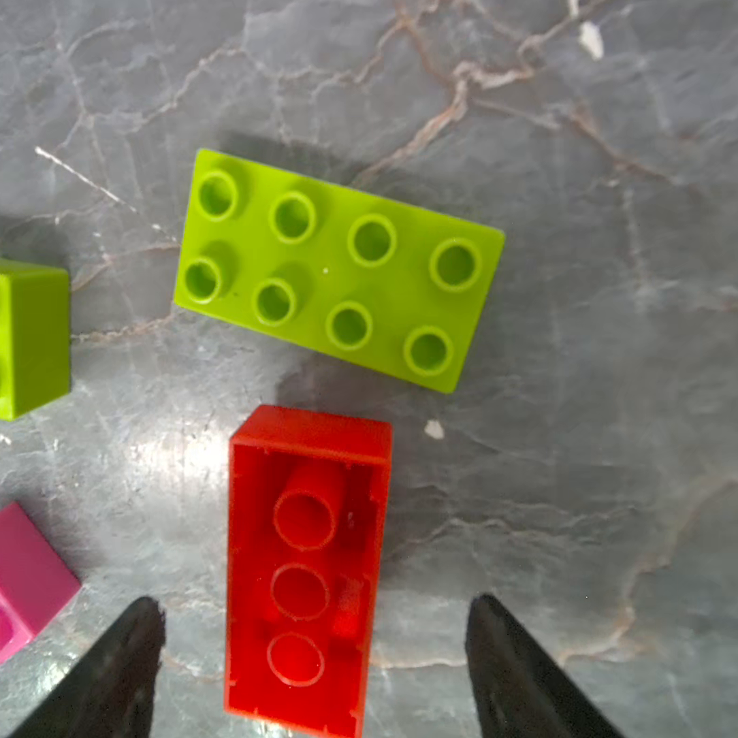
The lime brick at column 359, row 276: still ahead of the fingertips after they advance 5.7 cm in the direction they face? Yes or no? no
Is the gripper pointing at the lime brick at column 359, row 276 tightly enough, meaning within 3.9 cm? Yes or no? no
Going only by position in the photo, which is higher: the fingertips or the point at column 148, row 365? the point at column 148, row 365
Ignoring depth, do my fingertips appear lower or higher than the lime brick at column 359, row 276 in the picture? lower
